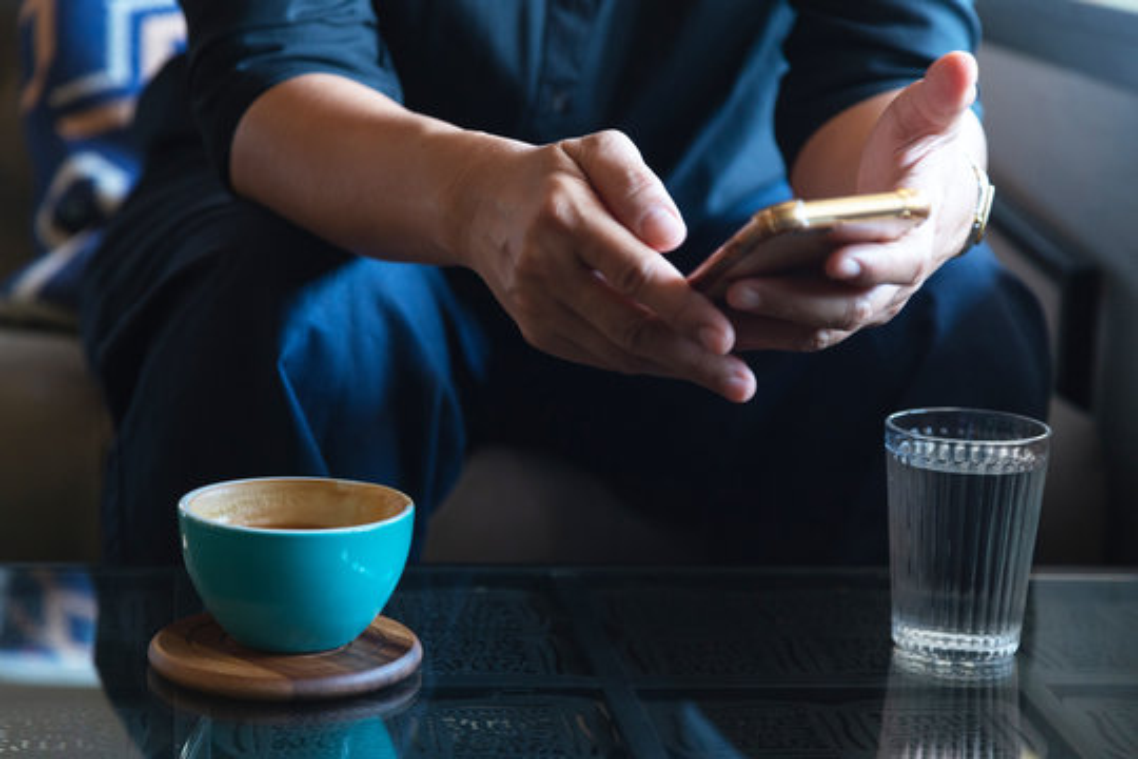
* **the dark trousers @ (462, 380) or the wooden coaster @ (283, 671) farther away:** The dark trousers
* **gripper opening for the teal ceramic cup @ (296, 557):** 3.7 inches
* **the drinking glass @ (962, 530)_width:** 2.5 inches
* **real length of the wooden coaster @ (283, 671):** 4.5 inches
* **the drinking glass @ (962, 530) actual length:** 4.5 inches
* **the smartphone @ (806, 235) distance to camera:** 39.0 inches
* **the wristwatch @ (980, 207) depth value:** 49.6 inches
